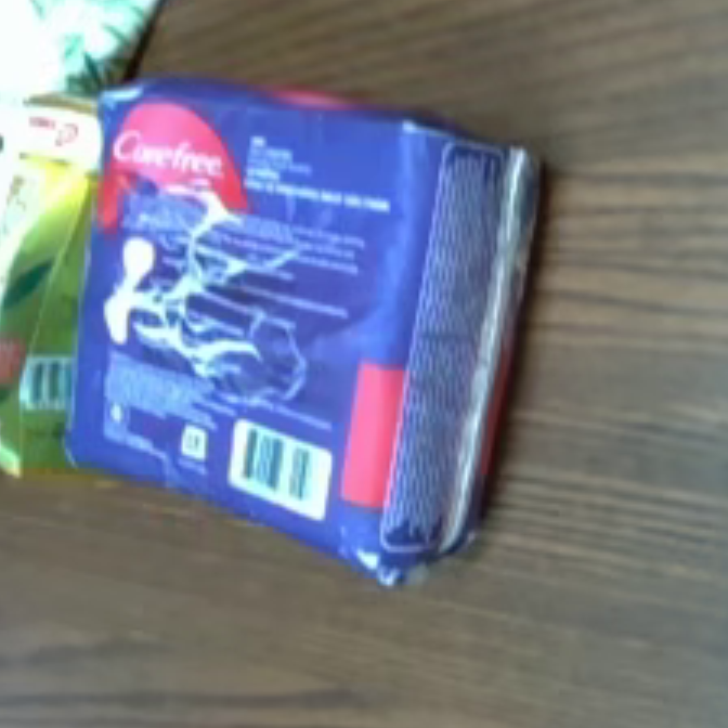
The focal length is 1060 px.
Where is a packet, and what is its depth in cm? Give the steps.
Pixel: (313, 225)
Edge pixels: (253, 519), (329, 97)
Apparent size = sqrt((329 - 253)^2 + (519 - 97)^2) = 429 px
Physical size ≈ 11.8 cm
Distance = focal length * physical size / apparent size = 1060 * 11.8 / 429 = 29.2 cm
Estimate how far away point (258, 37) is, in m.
0.371
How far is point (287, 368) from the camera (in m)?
0.283
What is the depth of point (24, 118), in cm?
36.2
